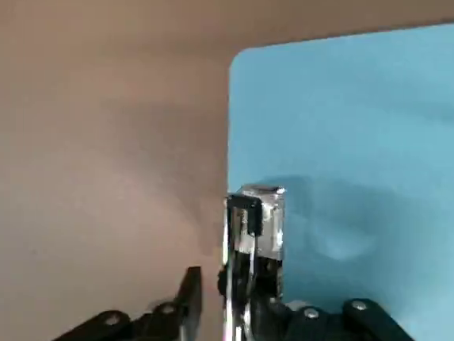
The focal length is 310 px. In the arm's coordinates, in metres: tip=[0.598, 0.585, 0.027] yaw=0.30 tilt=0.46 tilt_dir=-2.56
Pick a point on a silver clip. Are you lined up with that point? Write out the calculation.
Silver clip: pixel (254, 220)
Where the gripper would land: (234, 267)
Error right in the image ≈ 0.025 m
Error up in the image ≈ 0.045 m
Image right, in the arm's axes = (cos(yaw), sin(yaw)) = (cos(0.30), sin(0.30)) = (0.955, 0.296)
Image up, in the arm's axes = (-sin(yaw), cos(yaw)) = (-0.296, 0.955)
Move = error right × image right + error up × image up = 0.025 × (0.955, 0.296) + 0.045 × (-0.296, 0.955) = (0.011, 0.050) m
Target = tip + move = (0.598, 0.585) + (0.011, 0.050) = (0.609, 0.635) m
Distance to move = √(0.011² + 0.050²) = 0.051 m
Lined up (within 0.02 m)? 0.051 ≥ 0.02, so no
